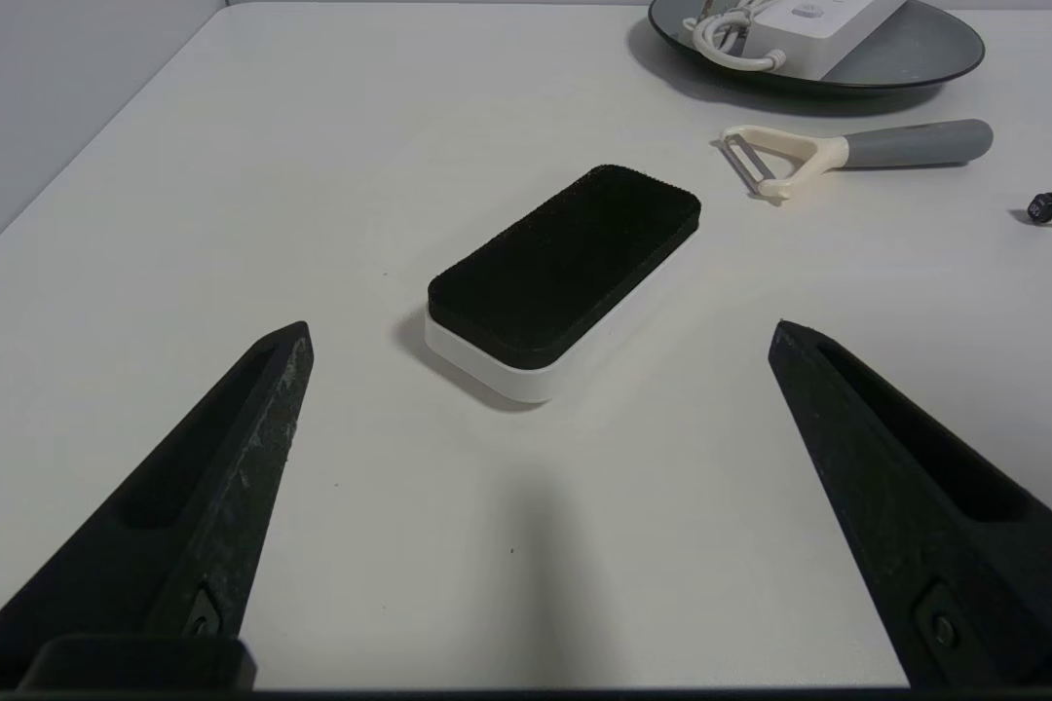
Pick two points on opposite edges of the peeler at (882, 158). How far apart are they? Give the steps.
Actual size ≈ 13.5 cm
Opposite edges: (731, 162), (980, 156)
Apparent size = √((980 - 731)² + (162 - 156)²) = 249 px
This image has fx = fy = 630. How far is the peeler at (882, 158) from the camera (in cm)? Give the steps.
Depth = focal length · actual size / apparent size = 630 · 13.5 / 249 = 34.2 cm
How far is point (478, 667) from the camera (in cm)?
16.7
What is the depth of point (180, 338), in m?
0.253
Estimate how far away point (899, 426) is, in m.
0.091
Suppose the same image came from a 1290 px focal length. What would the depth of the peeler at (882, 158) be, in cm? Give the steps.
Depth = focal length · actual size / apparent size = 1290 · 13.5 / 249 = 69.9 cm
